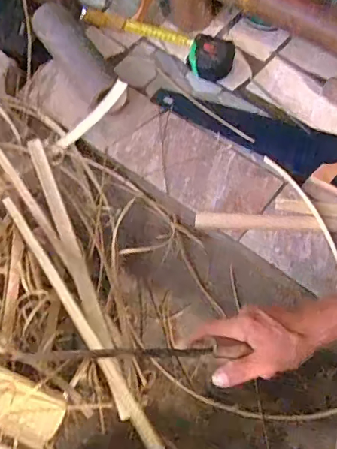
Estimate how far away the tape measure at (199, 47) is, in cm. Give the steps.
Edges: (80, 17), (234, 58)
Real size ~ 29.8 cm
Size in pixels = sqrt((234 - 80)**2 + (58 - 17)**2) = 159 px
Focal length ~ 460 px
Depth = focal length * real size / size in pixels = 460 * 29.8 / 159 = 86.2 cm
